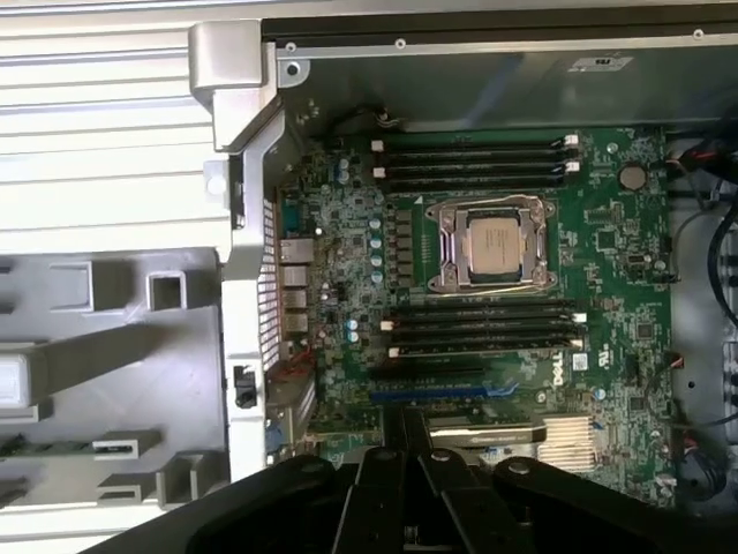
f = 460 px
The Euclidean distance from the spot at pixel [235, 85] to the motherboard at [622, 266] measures 0.310m.
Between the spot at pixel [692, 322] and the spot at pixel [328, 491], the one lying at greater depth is the spot at pixel [692, 322].
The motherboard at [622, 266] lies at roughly 0.356m from the camera.
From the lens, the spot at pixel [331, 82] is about 0.244m away.
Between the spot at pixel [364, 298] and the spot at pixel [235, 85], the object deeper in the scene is the spot at pixel [364, 298].
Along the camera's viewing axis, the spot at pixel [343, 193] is 0.358m out.
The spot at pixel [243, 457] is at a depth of 0.209m.
